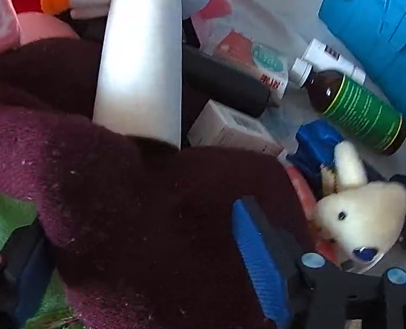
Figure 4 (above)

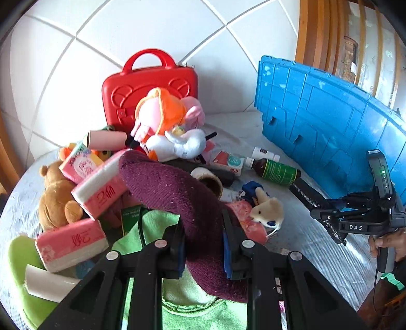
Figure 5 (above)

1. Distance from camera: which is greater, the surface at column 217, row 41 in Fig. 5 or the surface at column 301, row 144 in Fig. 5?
The surface at column 217, row 41 in Fig. 5
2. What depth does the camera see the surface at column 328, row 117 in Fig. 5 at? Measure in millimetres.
Around 275 mm
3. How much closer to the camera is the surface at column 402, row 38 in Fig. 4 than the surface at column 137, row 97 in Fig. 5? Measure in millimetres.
83 mm
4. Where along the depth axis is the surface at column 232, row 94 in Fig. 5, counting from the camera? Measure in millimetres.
Around 720 mm
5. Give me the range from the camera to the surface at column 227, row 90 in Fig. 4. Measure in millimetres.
Around 227 mm
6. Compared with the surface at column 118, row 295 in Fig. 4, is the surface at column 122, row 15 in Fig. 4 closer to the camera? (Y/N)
N
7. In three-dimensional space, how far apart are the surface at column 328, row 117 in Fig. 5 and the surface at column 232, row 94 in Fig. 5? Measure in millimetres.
Around 523 mm
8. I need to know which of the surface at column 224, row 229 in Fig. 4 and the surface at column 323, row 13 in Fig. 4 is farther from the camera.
The surface at column 323, row 13 in Fig. 4
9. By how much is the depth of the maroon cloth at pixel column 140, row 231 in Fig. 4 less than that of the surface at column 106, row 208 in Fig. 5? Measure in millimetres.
87 mm
